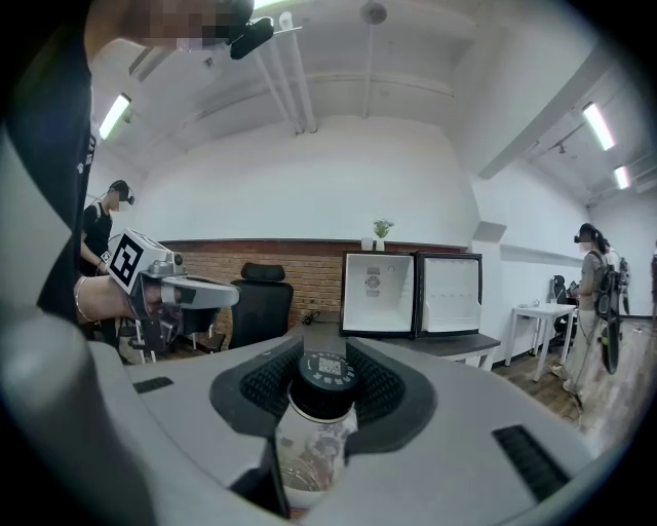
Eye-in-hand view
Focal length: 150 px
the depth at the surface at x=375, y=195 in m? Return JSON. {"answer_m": 1.37}
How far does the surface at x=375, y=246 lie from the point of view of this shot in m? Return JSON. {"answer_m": 1.14}
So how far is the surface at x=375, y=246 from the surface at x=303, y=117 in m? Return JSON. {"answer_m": 1.69}
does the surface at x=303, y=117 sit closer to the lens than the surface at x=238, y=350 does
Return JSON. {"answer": false}
